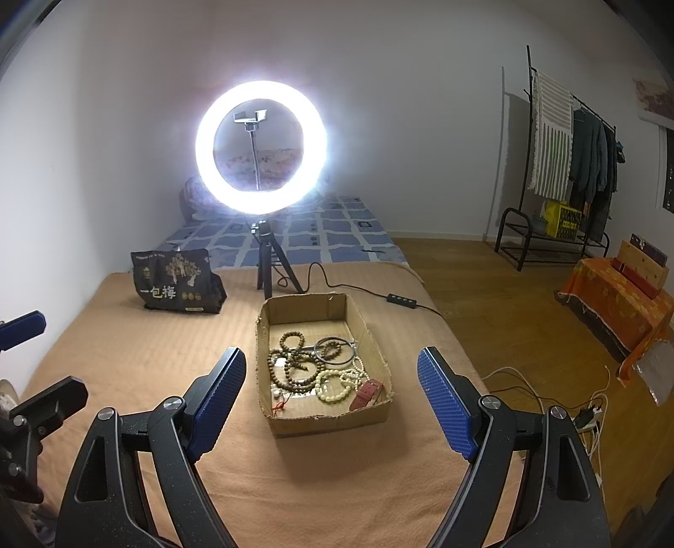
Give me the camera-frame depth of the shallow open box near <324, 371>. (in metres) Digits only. 0.394
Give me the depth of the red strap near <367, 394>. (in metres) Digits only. 0.300
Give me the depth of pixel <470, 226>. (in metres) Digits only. 1.887
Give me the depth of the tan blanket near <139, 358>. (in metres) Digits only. 0.394
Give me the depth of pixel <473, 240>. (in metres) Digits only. 1.934
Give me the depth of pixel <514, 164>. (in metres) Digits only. 1.604
